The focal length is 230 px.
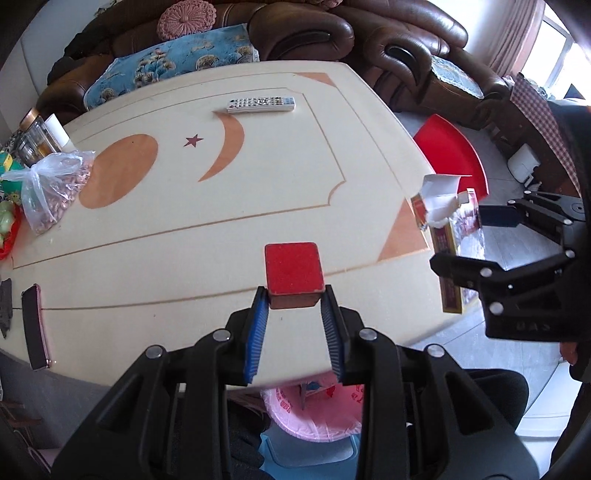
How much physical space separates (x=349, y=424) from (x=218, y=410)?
0.502 metres

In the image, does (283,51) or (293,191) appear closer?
(293,191)

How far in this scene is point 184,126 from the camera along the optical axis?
1.284ft

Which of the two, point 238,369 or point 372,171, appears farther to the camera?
point 372,171

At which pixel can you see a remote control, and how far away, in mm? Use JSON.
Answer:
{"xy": [261, 103], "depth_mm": 404}

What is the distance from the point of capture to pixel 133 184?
32.2 cm

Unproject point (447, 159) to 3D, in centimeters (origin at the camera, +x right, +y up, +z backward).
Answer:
(41.6, 21.5, -49.4)

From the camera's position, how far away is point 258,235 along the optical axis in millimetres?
302

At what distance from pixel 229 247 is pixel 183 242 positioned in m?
0.068

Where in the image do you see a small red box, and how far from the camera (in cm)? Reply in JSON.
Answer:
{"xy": [293, 273], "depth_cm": 11.5}

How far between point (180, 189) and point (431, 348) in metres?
0.368

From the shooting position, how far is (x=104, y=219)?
289 mm

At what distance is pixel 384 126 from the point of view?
0.440 m

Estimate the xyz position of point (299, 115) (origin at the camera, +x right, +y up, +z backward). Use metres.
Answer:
(0.007, 0.255, -0.425)

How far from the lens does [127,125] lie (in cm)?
39.6

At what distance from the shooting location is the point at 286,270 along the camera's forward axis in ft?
0.377

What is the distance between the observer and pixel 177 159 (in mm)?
350

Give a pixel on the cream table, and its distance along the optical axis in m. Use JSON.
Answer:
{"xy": [184, 229], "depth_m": 0.296}

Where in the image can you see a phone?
(35, 328)

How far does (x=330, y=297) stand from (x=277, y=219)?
21.9cm

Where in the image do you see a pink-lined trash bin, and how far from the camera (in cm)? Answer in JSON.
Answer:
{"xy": [314, 406], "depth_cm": 51.3}

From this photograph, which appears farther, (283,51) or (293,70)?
(283,51)
